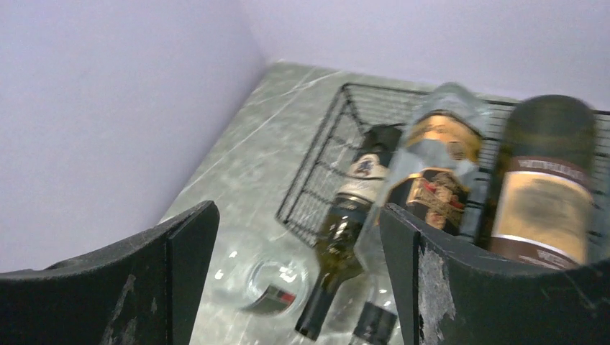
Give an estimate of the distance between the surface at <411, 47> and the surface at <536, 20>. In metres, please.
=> 0.172 metres
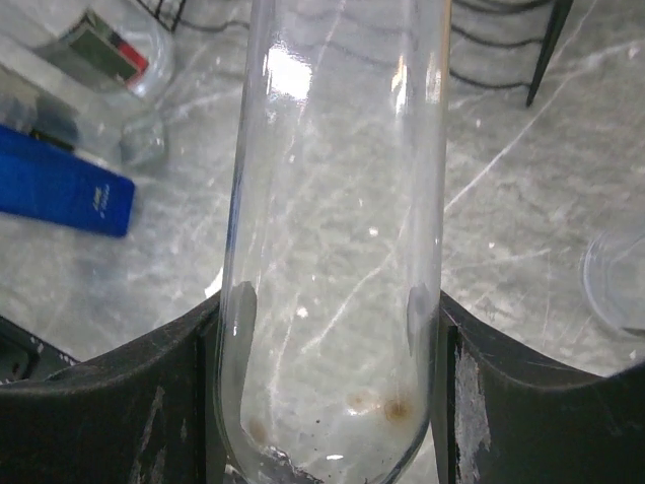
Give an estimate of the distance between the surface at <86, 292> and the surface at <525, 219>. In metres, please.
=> 0.415 metres
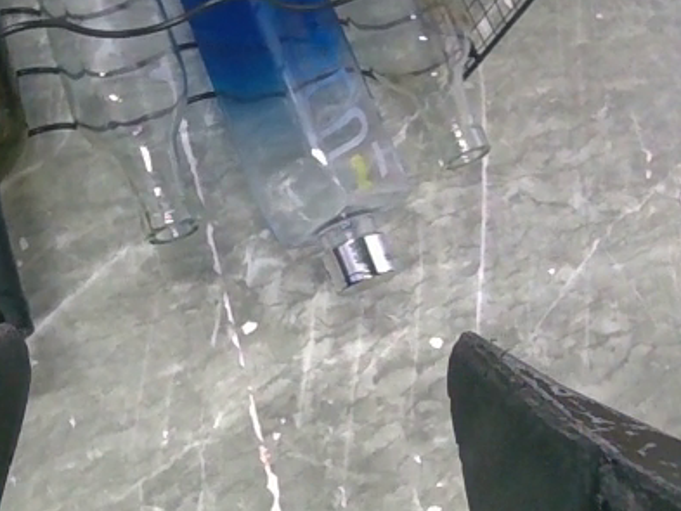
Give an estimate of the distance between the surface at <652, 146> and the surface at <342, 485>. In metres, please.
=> 0.336 metres
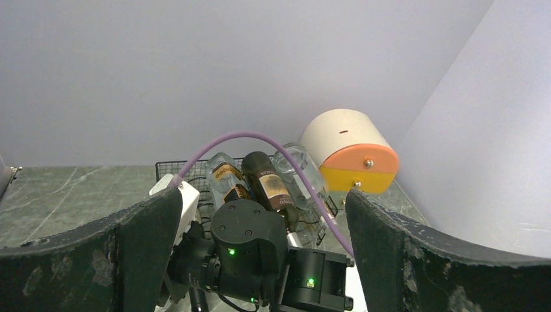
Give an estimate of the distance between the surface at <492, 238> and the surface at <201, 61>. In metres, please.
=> 0.895 metres
